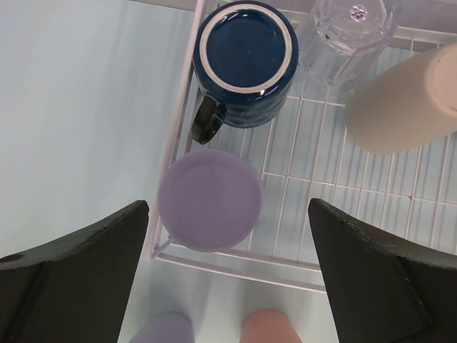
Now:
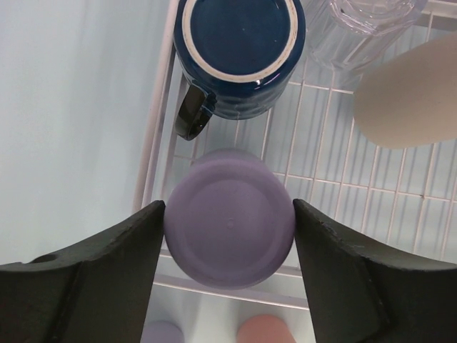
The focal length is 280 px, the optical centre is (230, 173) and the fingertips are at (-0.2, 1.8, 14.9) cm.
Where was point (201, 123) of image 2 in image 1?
[213, 130]
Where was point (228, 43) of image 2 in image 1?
[235, 62]
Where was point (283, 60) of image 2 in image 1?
[280, 75]
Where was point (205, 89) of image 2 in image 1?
[217, 99]
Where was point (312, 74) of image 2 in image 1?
[309, 90]
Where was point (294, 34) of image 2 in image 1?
[289, 55]
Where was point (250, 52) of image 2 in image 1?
[254, 69]
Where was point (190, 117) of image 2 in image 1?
[203, 123]
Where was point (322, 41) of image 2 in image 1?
[315, 62]
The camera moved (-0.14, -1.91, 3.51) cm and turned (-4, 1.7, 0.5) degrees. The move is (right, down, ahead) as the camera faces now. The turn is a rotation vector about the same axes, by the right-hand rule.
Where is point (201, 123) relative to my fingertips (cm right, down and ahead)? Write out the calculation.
In image 1: (213, 130)
Lens distortion: small
With the camera's turn undone = (213, 130) rotated by (4, -1.7, -0.5) degrees = (204, 110)
Shift in y = 110 - 123 = -13 px
Pixels from centre = 110 - 173 = -63 px
Depth = (focal length * move down - pixels from centre * move ahead) / shift = (280 * (-1.91) - (-63) * 3.51) / (-13) = (-534.8 - (-221.13)) / (-13) = -313.67 / (-13) = 24.1 cm
Right of the camera = (x - centre x) * depth / focal length = (201 - 230) * 24.1 / 280 = -2.5 cm
Down from the camera = (y - centre y) * depth / focal length = (123 - 173) * 24.1 / 280 = -4.3 cm
Offset = (right, down, depth) - fingertips = (-2.5, -4.3, 24.1) - (-0.2, 1.8, 14.9) = (-2.3, -6.1, 9.2) cm
Between the fingers? no
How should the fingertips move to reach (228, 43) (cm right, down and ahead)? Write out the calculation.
In image 1: (235, 62)
Lens distortion: small
With the camera's turn undone = (235, 62) rotated by (4, -1.7, -0.5) degrees = (226, 39)
Shift in y = 39 - 43 = -4 px, too small to triangulate
Depth ~ 16.8 cm
Right of the camera = (x - centre x) * depth / focal length = (228 - 230) * 16.8 / 280 = -0.1 cm
Down from the camera = (y - centre y) * depth / focal length = (43 - 173) * 16.8 / 280 = -7.8 cm
Offset = (right, down, depth) - fingertips = (-0.1, -7.8, 16.8) - (-0.2, 1.8, 14.9) = (0.1, -9.6, 1.9) cm
Between the fingers? no
